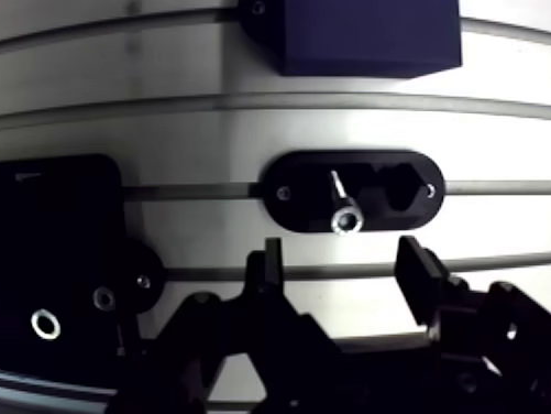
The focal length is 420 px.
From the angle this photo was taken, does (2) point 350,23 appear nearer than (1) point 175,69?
Yes

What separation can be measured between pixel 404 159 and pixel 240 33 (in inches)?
4.49

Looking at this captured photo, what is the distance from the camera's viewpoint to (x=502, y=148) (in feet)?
0.77

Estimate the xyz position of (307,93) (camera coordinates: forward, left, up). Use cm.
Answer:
(23.1, -1.8, 6.4)

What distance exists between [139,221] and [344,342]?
5.88 inches

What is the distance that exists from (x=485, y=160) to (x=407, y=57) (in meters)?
0.11

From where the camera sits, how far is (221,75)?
0.732 feet

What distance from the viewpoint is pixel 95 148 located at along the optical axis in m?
0.23

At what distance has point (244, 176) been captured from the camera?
0.773 feet

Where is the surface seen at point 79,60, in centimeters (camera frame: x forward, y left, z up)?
(21.8, 11.5, 8.7)

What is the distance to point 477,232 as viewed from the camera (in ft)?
0.81

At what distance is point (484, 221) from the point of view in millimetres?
244

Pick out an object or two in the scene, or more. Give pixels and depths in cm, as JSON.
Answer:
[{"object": "oval black holder", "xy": [298, 204], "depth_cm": 22.6}, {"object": "dark blue block", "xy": [370, 34], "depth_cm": 15.4}]

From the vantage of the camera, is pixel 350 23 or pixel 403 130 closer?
pixel 350 23

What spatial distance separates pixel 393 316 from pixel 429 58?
0.539ft

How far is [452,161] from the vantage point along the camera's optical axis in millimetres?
236

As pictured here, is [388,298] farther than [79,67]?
Yes

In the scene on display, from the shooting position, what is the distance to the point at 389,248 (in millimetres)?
246
